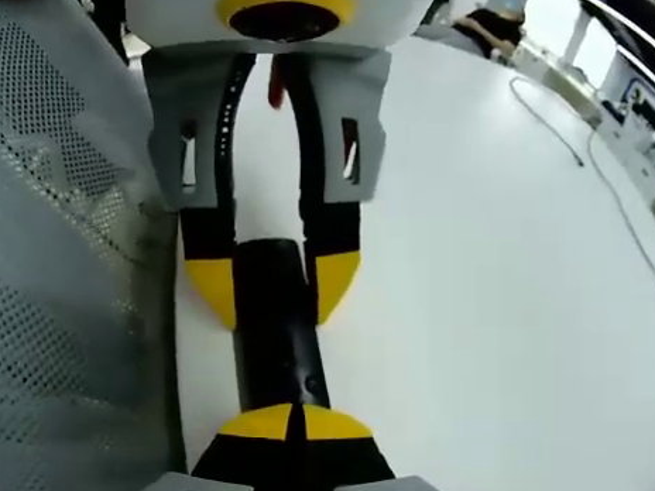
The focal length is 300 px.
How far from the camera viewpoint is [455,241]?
0.702 feet

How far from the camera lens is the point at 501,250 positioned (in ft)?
0.722

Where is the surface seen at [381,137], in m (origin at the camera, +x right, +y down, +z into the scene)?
(0.022, -0.043, 0.112)

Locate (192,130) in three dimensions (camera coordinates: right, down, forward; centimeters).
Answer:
(-4.9, -4.4, 9.7)

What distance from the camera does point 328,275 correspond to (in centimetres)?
13.2

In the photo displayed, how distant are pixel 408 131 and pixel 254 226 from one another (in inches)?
7.85

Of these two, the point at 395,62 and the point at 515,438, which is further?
the point at 395,62

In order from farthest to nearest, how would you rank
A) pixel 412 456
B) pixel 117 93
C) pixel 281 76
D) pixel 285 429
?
pixel 117 93, pixel 412 456, pixel 281 76, pixel 285 429

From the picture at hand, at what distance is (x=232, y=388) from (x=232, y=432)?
6.4 centimetres

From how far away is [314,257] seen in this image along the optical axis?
0.128 metres

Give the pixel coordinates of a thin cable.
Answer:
(624, 215)

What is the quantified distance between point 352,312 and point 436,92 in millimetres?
373

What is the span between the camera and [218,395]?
0.419ft

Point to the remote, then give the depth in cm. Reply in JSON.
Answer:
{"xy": [274, 333], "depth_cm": 13.6}

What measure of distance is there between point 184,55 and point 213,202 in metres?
0.058

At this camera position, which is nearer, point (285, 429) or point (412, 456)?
point (285, 429)

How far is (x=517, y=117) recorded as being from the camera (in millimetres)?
418

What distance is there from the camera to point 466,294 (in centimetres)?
18.9

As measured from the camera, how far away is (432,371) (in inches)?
6.11
